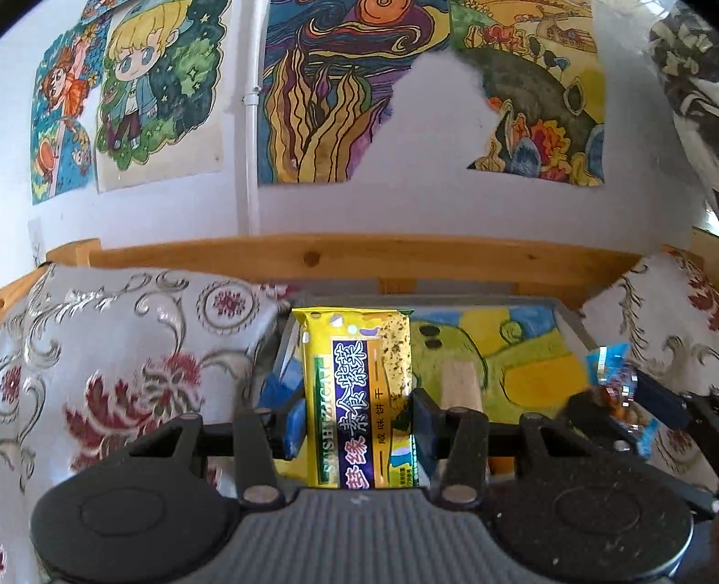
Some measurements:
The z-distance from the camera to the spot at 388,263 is 42 cm.
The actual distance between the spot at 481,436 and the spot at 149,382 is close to 29 cm.
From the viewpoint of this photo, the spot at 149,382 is 25 cm away.
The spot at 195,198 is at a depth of 46 cm.
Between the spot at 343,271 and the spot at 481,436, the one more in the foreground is the spot at 481,436.
